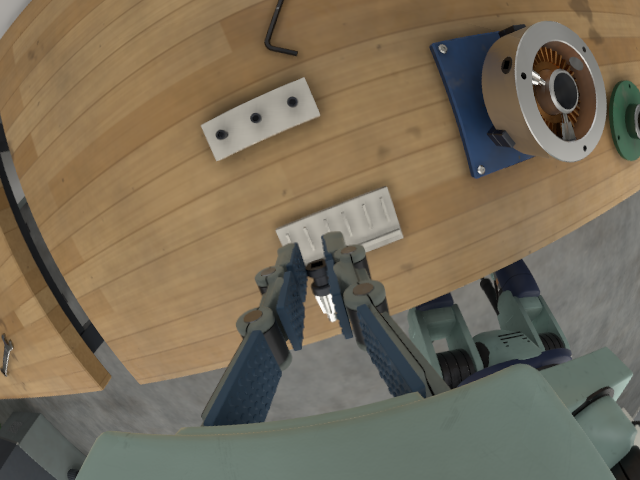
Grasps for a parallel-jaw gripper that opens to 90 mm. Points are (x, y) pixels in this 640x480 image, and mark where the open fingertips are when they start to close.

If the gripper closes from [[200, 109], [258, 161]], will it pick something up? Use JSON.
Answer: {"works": true}

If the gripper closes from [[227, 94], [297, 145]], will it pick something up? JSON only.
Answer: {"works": true}

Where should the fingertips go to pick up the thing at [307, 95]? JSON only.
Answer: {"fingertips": [[248, 91], [272, 147]]}

